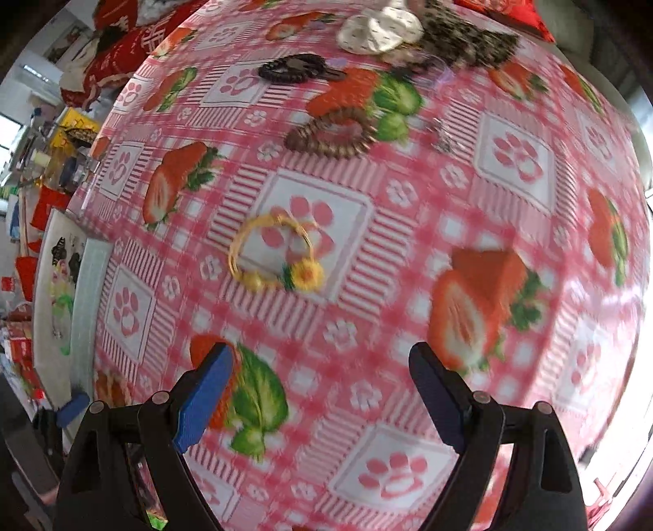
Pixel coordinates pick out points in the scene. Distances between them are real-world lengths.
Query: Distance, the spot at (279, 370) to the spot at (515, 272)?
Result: 0.162 m
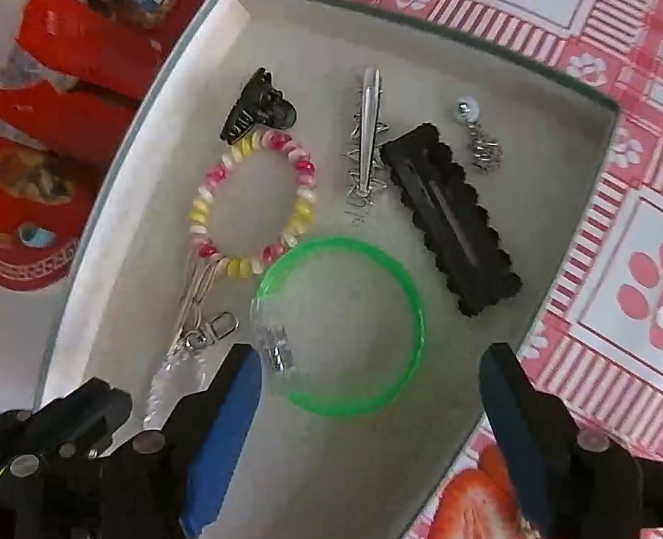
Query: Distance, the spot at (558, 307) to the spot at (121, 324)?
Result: 0.231 m
